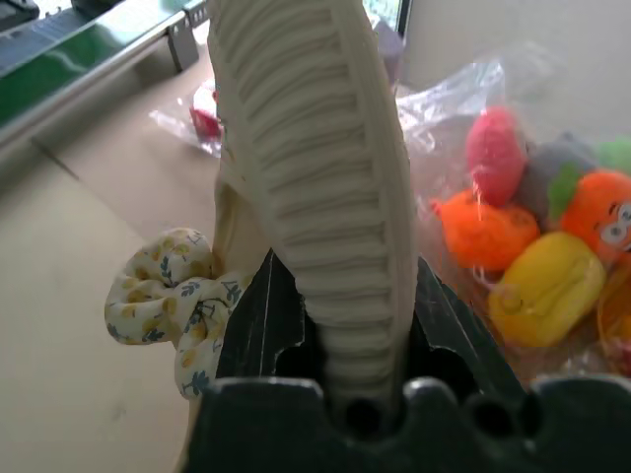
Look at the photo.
Guess how far the ribbed sole at (325, 197) is from the lens. Measure in inches.
2

